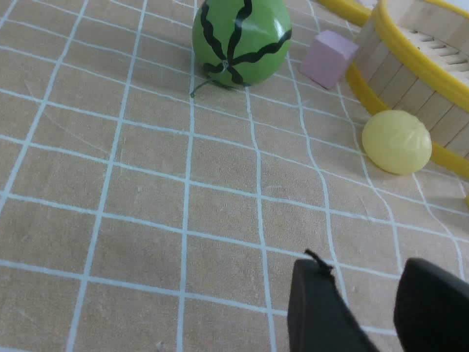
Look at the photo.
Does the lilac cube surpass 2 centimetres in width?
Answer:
yes
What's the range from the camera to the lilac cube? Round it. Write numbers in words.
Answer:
forty centimetres
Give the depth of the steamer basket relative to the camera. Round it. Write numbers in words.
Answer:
thirty-six centimetres
